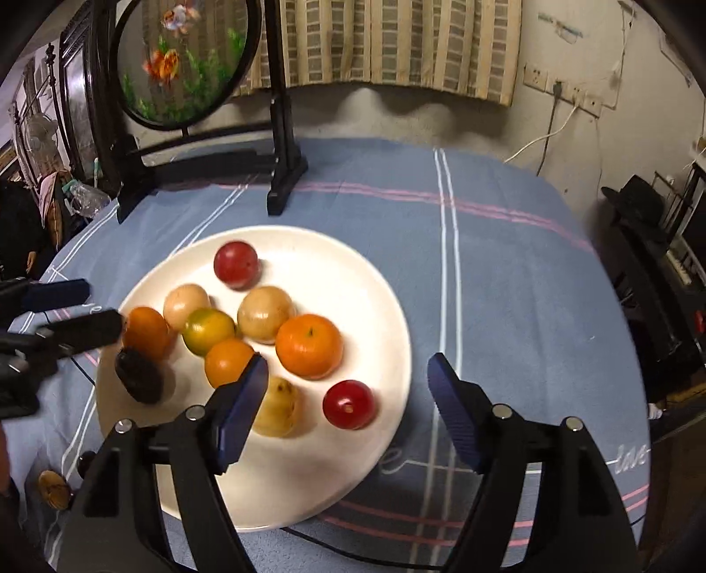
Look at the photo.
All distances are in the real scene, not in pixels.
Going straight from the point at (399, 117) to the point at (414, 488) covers 98.7 cm.
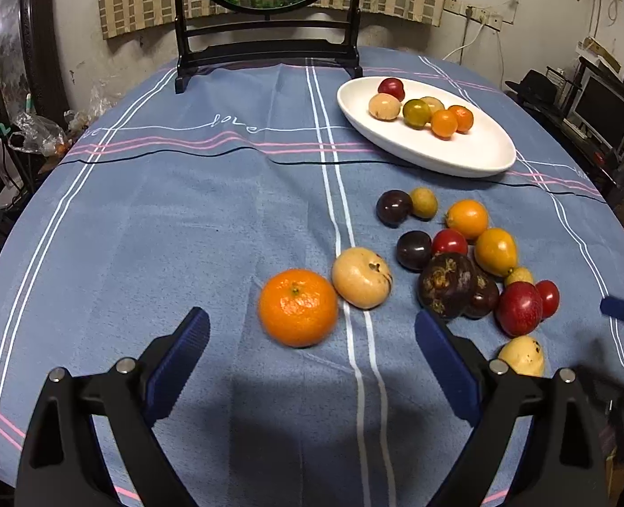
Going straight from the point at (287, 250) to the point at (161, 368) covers 13.8 cm.
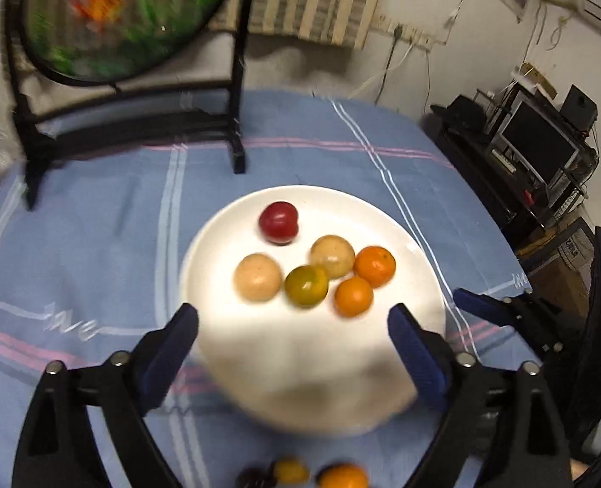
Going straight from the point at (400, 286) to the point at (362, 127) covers 32.6 cm.
